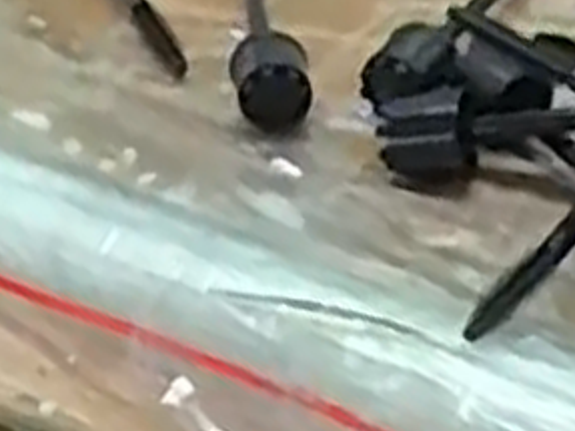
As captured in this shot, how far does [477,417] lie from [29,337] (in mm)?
83

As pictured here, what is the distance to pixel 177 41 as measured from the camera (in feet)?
1.080

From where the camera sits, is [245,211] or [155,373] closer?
[155,373]

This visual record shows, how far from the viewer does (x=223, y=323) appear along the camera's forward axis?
245 millimetres

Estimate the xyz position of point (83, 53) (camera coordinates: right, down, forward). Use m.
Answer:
(-0.044, -0.035, 0.335)

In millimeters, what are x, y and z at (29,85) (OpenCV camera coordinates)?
(-52, -26, 316)

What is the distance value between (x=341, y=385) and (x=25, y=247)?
69 mm

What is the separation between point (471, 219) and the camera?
0.916 feet

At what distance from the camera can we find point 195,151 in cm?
29.6

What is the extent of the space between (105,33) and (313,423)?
138mm

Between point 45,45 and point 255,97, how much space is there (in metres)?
0.061

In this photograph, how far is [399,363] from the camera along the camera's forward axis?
9.03 inches

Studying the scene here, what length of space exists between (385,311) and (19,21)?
0.145m

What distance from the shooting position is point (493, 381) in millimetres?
224

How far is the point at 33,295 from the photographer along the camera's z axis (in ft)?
0.872

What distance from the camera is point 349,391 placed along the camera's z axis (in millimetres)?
230

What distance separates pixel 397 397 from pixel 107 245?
0.062 m

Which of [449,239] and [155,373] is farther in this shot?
[449,239]

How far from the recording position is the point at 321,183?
288mm

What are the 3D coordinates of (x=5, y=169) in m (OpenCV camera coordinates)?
(-0.051, -0.008, 0.285)
